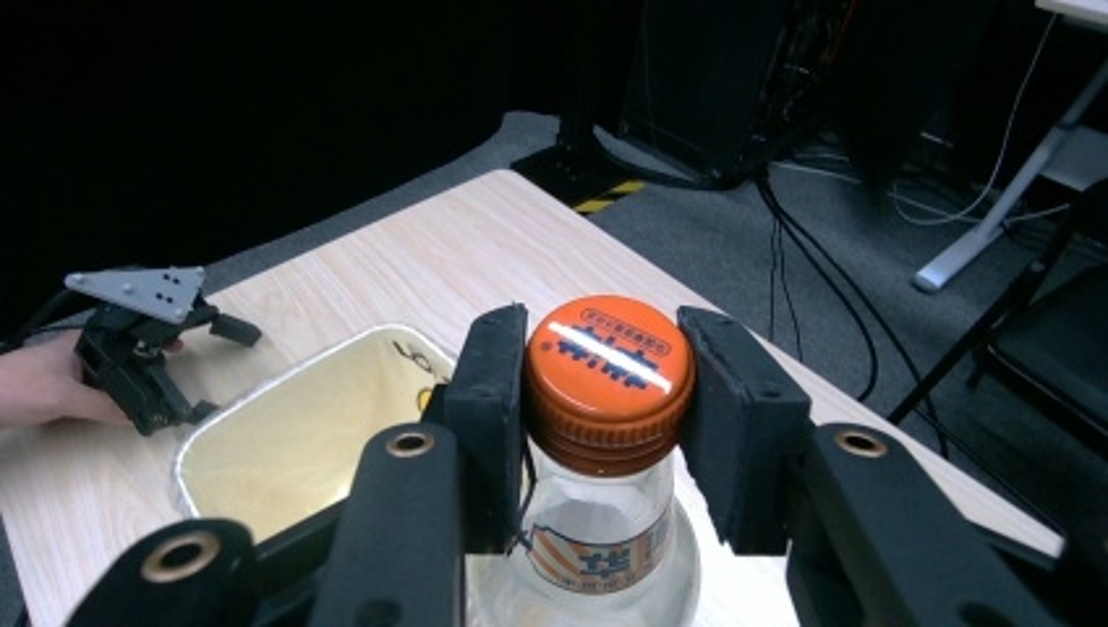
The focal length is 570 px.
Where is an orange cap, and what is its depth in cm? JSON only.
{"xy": [610, 356], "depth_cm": 8.9}
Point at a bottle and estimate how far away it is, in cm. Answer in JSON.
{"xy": [602, 568], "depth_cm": 9.6}
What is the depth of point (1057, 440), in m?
1.273
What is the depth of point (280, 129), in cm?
122.4
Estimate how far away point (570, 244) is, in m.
0.672
